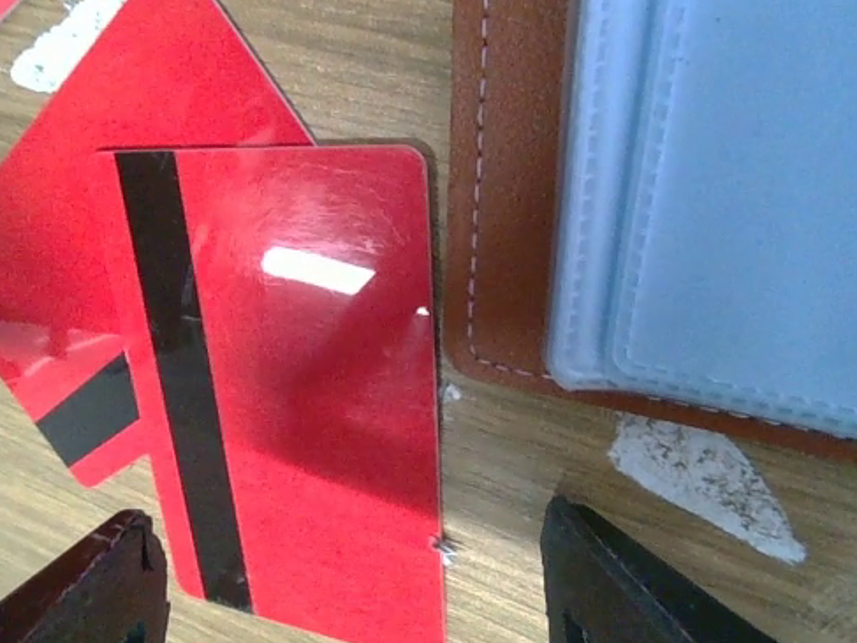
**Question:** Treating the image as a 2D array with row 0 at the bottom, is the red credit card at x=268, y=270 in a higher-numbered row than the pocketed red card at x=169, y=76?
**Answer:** no

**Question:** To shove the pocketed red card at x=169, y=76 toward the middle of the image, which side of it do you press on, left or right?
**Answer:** left

